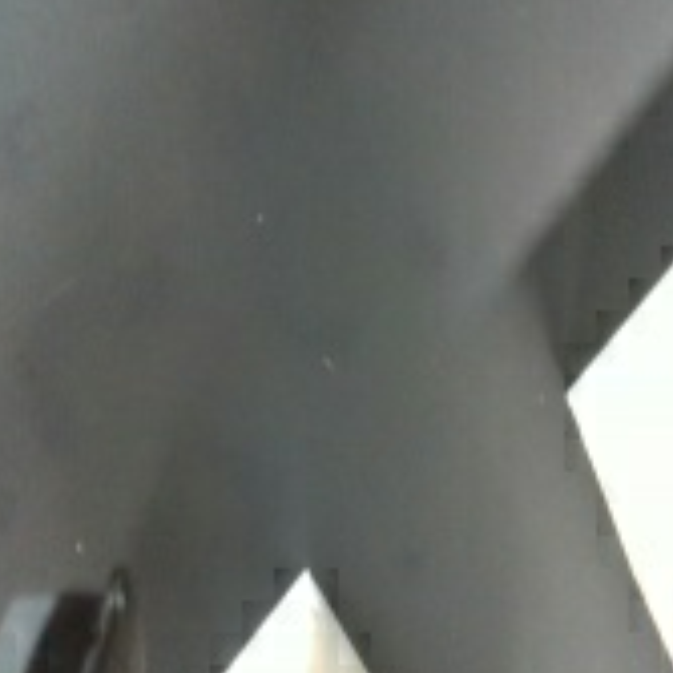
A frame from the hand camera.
- Using depth, how far is pixel [384, 509] from pixel [288, 409]? Reply in plain English.
- Roughly 3.2 cm in a straight line.
- Using depth, how far is pixel [558, 82] from pixel [441, 441]? Reply in plain English.
- Roughly 6.1 cm in a straight line.
- Using depth, how far is pixel [227, 272] from pixel [324, 658]? Reply in plain English.
- Roughly 6.4 cm in a straight line.
- Compare the depth of pixel [384, 509] and pixel [658, 82]; which is closer to the camera? Reply in plain English.
- Going with pixel [658, 82].
- Distance of pixel [324, 658] from the lens? Reply in plain English.
- Maybe 17.5 cm.
- How far off is pixel [288, 409] from whoever took this picture? Reply in plain English.
- About 17.0 cm.
